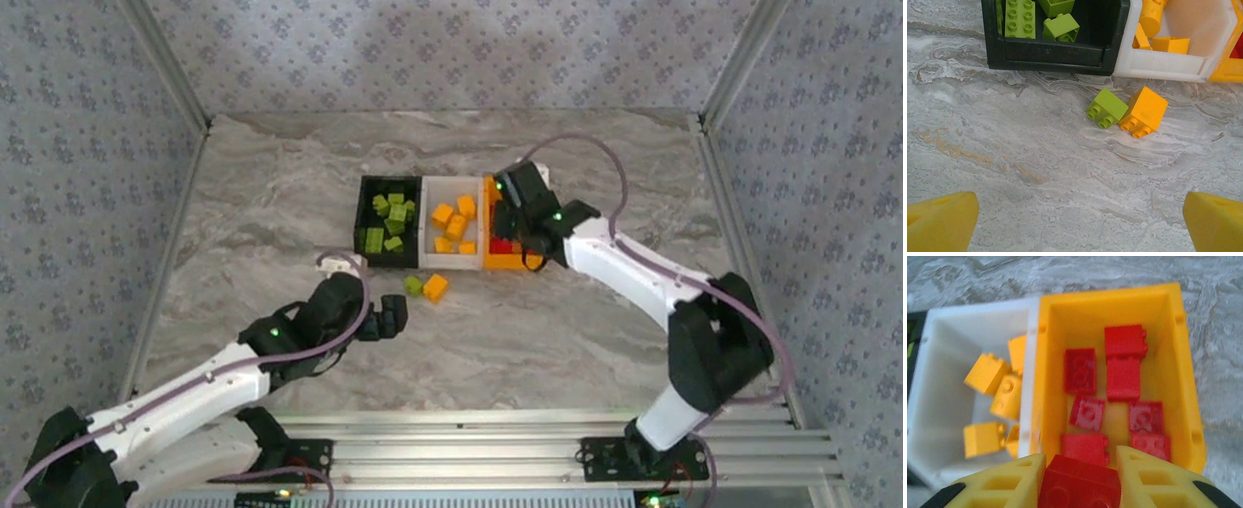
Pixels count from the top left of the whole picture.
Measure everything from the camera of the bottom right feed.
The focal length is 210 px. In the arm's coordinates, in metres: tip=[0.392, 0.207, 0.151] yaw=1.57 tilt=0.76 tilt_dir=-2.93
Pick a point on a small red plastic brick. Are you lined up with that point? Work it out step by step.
Small red plastic brick: at (1079, 490)
Where the gripper would land if lowered straight down: (1078, 459)
Error right in the image ≈ 0.004 m
Error up in the image ≈ -0.010 m
Image right, in the arm's axes = (cos(yaw), sin(yaw)) = (cos(1.57), sin(1.57)) = (0.001, 1.000)
Image up, in the arm's axes = (-sin(yaw), cos(yaw)) = (-1.000, 0.001)
Move = error right × image right + error up × image up = 0.004 × (0.001, 1.000) + (-0.010) × (-1.000, 0.001) = (0.010, 0.004) m
Target = tip + move = (0.392, 0.207) + (0.010, 0.004) = (0.402, 0.211) m
Distance to move = √(0.010² + 0.004²) = 0.011 m
Lined up (within 0.02 m)? 0.011 < 0.02, so yes
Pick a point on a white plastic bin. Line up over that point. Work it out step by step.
White plastic bin: at (933, 376)
Where the gripper would land if lowered straight down: (1078, 459)
Error right in the image ≈ -0.155 m
Error up in the image ≈ 0.072 m
Image right, in the arm's axes = (cos(yaw), sin(yaw)) = (cos(1.57), sin(1.57)) = (0.001, 1.000)
Image up, in the arm's axes = (-sin(yaw), cos(yaw)) = (-1.000, 0.001)
Move = error right × image right + error up × image up = -0.155 × (0.001, 1.000) + 0.072 × (-1.000, 0.001) = (-0.072, -0.155) m
Target = tip + move = (0.392, 0.207) + (-0.072, -0.155) = (0.320, 0.052) m
Distance to move = √((-0.072)² + (-0.155)²) = 0.171 m
Lined up already (within 0.02 m)? 0.171 ≥ 0.02, so no
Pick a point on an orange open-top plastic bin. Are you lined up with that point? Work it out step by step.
Orange open-top plastic bin: at (1181, 350)
Where the gripper would land if lowered straight down: (1078, 459)
Error right in the image ≈ 0.070 m
Error up in the image ≈ 0.071 m
Image right, in the arm's axes = (cos(yaw), sin(yaw)) = (cos(1.57), sin(1.57)) = (0.001, 1.000)
Image up, in the arm's axes = (-sin(yaw), cos(yaw)) = (-1.000, 0.001)
Move = error right × image right + error up × image up = 0.070 × (0.001, 1.000) + 0.071 × (-1.000, 0.001) = (-0.071, 0.070) m
Target = tip + move = (0.392, 0.207) + (-0.071, 0.070) = (0.321, 0.277) m
Distance to move = √((-0.071)² + 0.070²) = 0.100 m
Lined up (within 0.02 m)? 0.100 ≥ 0.02, so no
